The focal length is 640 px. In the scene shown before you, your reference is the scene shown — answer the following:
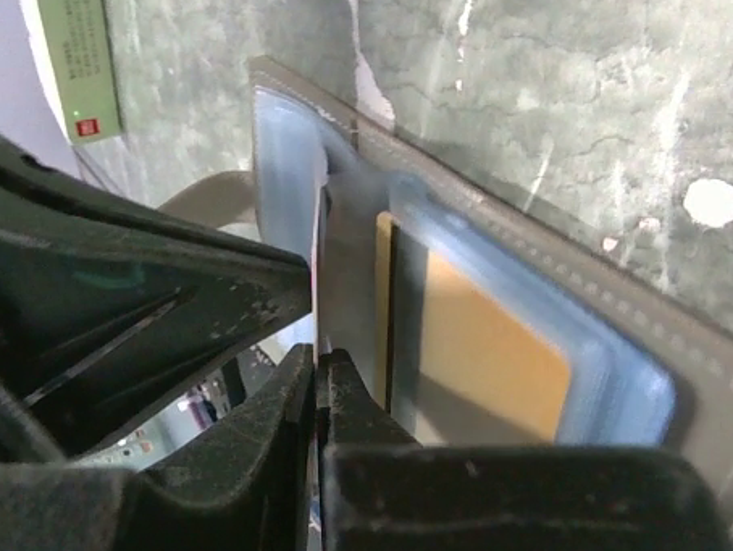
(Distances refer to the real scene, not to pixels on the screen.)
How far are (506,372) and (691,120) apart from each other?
6.0cm

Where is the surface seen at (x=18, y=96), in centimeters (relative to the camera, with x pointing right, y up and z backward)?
(-31.3, 16.1, -55.7)

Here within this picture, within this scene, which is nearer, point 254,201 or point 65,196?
point 65,196

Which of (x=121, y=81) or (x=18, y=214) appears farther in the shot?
(x=121, y=81)

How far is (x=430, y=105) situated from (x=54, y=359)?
0.360ft

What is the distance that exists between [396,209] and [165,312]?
6.8 cm

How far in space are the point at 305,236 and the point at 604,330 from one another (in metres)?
0.099

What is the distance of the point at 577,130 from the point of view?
0.097m

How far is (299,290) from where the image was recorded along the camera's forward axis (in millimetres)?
176

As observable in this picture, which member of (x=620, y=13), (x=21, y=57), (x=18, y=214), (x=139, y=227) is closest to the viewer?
(x=620, y=13)

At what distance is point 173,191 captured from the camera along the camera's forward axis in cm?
33.2

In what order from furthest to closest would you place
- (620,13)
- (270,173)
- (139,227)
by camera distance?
(270,173) → (139,227) → (620,13)

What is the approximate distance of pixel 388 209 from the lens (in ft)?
0.468

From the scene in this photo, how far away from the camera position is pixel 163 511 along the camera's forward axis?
0.037 m

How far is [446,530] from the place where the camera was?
0.103ft

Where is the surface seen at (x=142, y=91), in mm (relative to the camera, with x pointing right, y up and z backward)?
(-113, 93, -317)

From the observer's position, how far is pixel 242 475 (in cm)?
7.4

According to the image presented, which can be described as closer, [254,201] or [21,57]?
[254,201]

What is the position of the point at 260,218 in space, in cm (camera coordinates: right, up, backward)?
(-3.4, 1.8, -20.2)

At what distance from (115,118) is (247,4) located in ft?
0.773

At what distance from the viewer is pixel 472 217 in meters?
0.120

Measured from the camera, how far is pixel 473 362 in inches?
5.30
